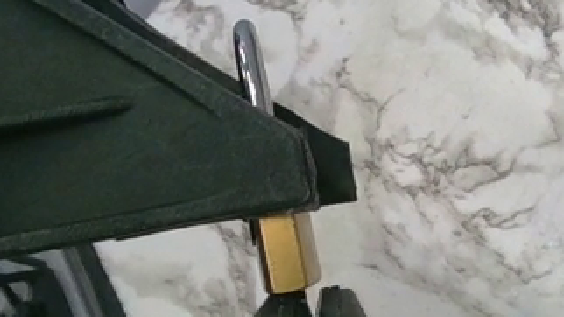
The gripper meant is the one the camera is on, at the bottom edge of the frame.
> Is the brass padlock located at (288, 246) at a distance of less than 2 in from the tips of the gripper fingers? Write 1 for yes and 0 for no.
1
